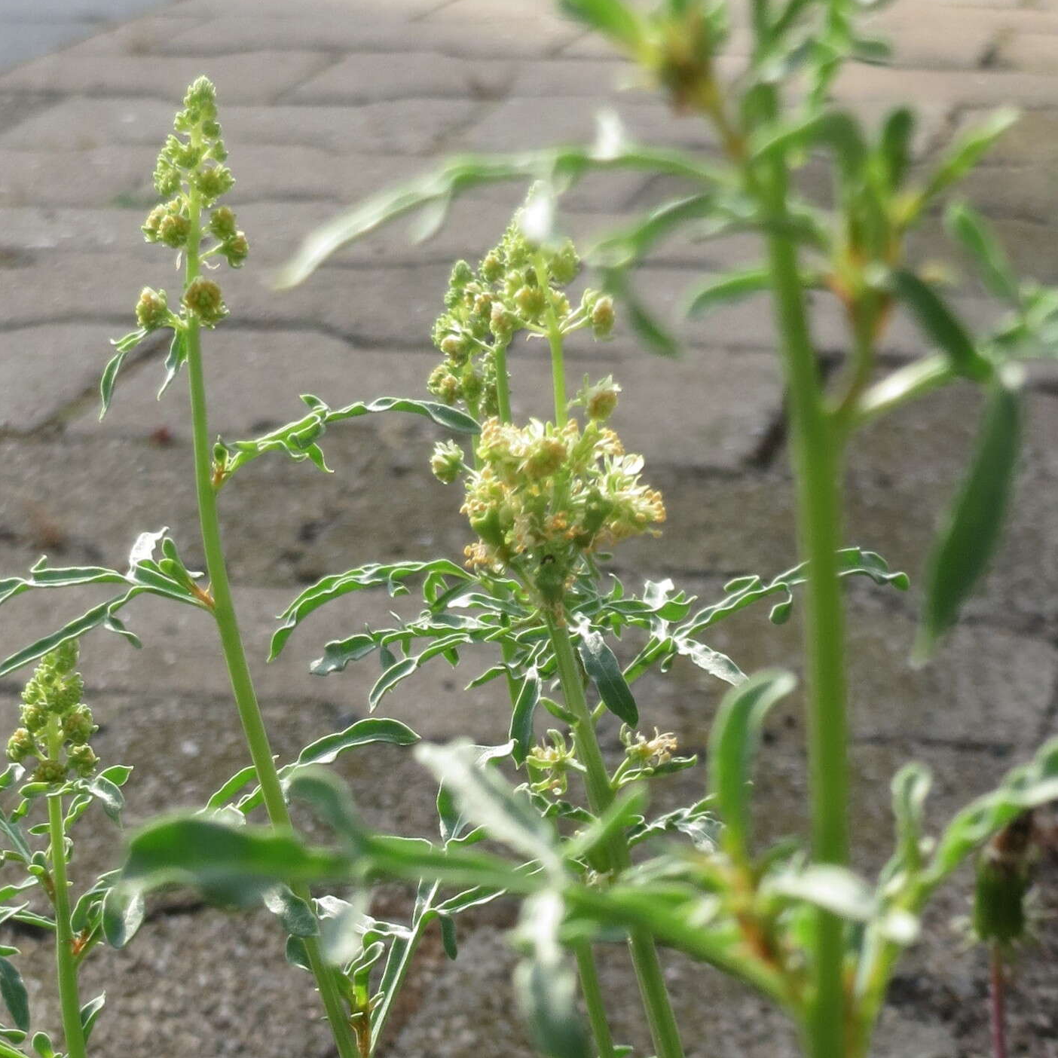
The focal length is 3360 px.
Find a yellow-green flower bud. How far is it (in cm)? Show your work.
Position in the image: (53, 721)
Edge pixels: (51, 789), (62, 642)
Size in pixels = sqrt((62 - 51)^2 + (789 - 642)^2) = 147 px
Actual size: about 2.7 cm
Distance from the camera = focal length * actual size / size in pixels = 3360 * 2.7 / 147 = 61.7 cm
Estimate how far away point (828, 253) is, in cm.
40.5
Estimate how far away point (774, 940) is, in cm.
42.6
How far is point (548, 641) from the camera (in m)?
0.625
